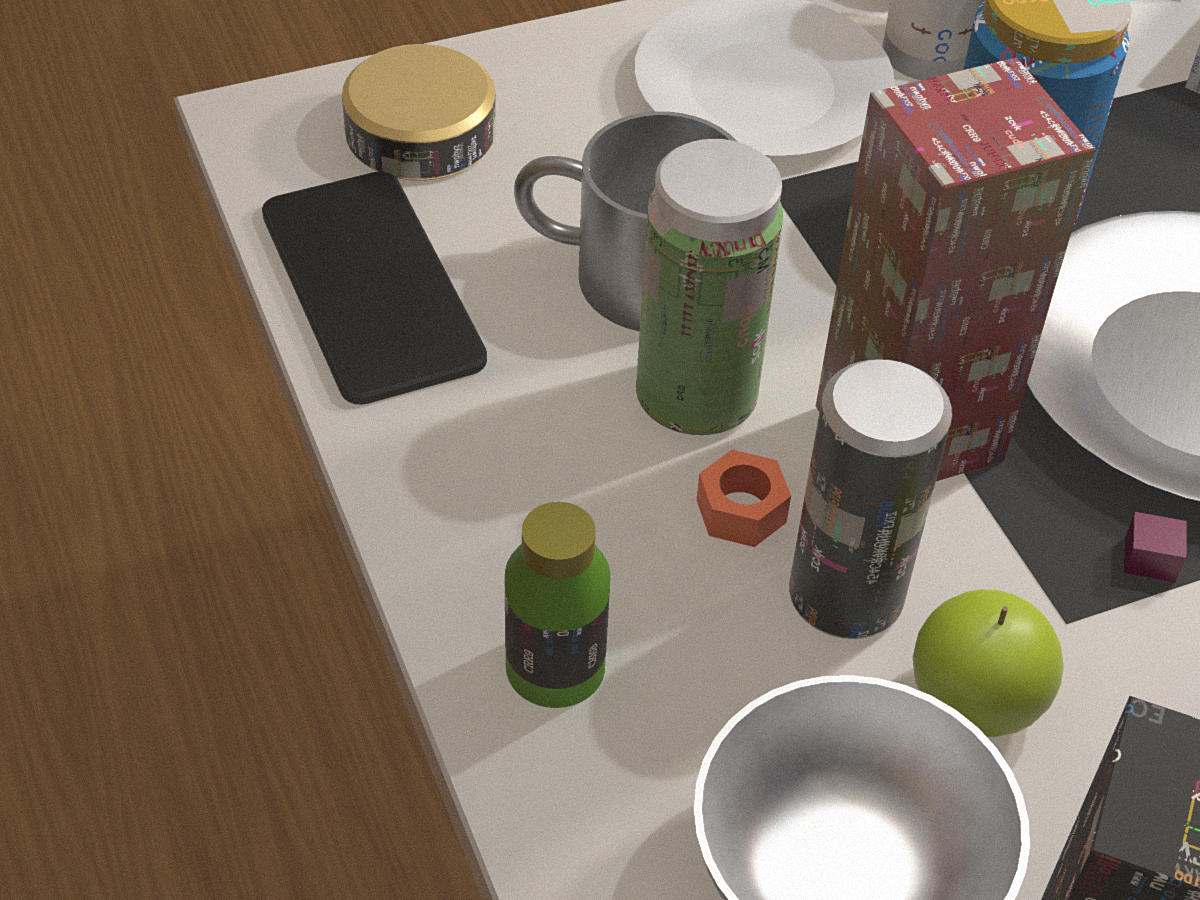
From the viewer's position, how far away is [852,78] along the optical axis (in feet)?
3.630

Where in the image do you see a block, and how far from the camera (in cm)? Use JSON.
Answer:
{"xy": [1155, 547], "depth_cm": 87.0}

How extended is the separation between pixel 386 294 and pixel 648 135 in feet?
0.521

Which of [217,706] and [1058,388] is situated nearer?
[1058,388]

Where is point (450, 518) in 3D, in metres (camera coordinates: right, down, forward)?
(-0.071, 0.032, 0.894)

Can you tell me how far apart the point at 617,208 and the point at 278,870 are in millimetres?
832

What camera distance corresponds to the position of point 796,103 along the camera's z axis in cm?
109.8

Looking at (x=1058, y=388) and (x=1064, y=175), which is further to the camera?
(x=1058, y=388)

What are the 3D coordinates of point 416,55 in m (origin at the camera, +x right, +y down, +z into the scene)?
(-0.103, -0.222, 1.068)

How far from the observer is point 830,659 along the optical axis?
0.847 m

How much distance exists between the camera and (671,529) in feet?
2.932

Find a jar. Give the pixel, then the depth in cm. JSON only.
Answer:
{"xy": [707, 285], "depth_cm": 84.9}

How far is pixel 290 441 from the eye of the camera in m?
1.865

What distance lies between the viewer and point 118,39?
89.60 inches

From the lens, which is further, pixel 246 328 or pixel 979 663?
pixel 246 328

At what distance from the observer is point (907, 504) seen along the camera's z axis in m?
0.782

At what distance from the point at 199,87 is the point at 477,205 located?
1.282 m

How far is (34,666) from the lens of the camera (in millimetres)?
1682

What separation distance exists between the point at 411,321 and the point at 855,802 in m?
0.342
